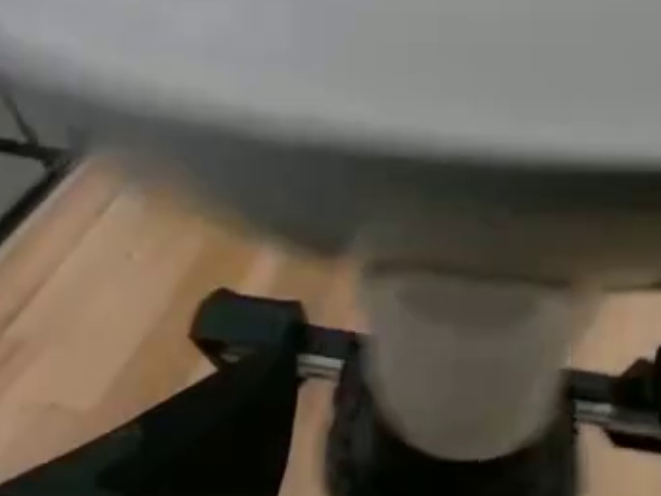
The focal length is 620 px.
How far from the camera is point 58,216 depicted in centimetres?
48.5

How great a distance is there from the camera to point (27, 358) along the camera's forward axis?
1.304 feet

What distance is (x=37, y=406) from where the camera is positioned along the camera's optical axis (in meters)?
0.373

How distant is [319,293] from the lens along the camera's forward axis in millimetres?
412

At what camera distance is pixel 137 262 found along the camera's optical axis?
44.8 centimetres

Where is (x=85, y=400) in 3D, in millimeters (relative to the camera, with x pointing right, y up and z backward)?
(-137, -87, -374)

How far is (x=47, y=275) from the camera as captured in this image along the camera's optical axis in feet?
1.456

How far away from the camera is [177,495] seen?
0.218 feet

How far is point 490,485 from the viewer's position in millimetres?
111

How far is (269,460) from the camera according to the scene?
93mm

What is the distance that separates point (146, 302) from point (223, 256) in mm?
58

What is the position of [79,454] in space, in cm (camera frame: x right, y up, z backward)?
(-2.6, -2.2, -6.9)

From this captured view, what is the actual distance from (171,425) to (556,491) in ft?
0.256

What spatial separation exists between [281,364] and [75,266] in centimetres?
38.7

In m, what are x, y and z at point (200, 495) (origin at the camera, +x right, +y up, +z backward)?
(-0.014, -0.028, -0.072)

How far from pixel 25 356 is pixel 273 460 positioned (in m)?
0.350
